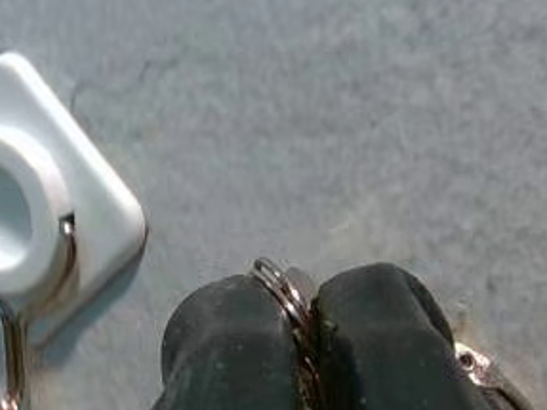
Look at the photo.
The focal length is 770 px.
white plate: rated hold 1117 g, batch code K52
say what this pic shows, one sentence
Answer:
Two dark gripper fingertips pinch some shiny metal rings in front of a mottled grey surface, with a white plate carrying a metal hook off to the left.
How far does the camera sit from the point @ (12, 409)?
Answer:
6.2 inches
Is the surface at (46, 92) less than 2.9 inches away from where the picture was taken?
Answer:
no
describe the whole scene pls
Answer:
The background is a plain, mottled grey surface. A white plate with a round raised centre and metal wire parts is cut off by the left edge. At the bottom, two dark rubbery fingertips have shiny metal rings between them, and another bit of metal shows at the lower right.
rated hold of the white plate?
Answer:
1117 g
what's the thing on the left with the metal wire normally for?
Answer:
hanging things up
